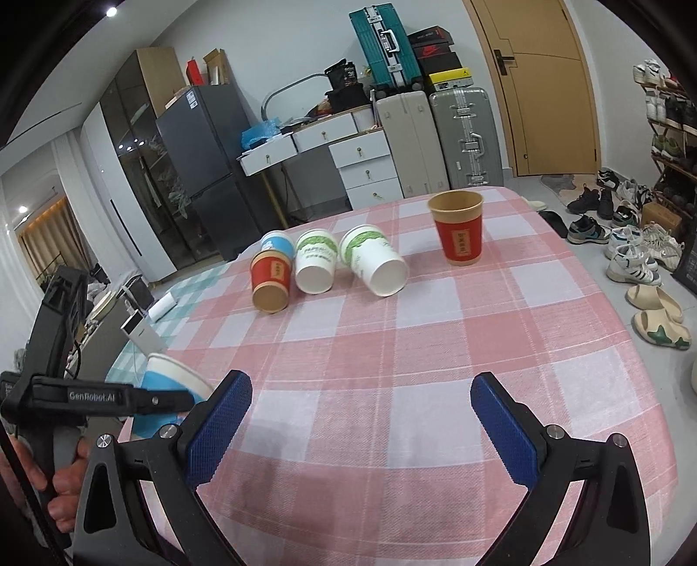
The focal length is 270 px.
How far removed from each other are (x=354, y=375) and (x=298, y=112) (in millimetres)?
2111

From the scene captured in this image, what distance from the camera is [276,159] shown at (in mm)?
1505

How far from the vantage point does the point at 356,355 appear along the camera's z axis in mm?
279

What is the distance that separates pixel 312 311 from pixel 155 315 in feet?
2.708

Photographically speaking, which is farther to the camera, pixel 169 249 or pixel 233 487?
pixel 169 249

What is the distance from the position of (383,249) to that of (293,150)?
151.2 centimetres

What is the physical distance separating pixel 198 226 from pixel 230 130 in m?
0.939

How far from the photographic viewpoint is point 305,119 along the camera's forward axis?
1.478 m

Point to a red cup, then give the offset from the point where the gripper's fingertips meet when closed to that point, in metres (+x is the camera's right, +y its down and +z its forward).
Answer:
(460,229), offset (0.120, -0.122, 0.169)

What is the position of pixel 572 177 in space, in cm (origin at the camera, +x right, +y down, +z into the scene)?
(175.8, -101.7, 151.3)

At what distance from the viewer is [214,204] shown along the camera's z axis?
5.805 feet

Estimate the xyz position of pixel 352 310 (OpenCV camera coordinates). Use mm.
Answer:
(-9, 13, 340)

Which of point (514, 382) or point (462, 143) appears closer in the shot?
point (514, 382)

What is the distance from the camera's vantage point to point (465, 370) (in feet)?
0.728

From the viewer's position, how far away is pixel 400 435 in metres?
0.196

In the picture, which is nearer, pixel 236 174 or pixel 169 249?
pixel 236 174

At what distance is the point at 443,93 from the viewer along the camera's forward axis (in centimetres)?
112.2

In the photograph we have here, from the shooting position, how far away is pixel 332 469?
7.35 inches
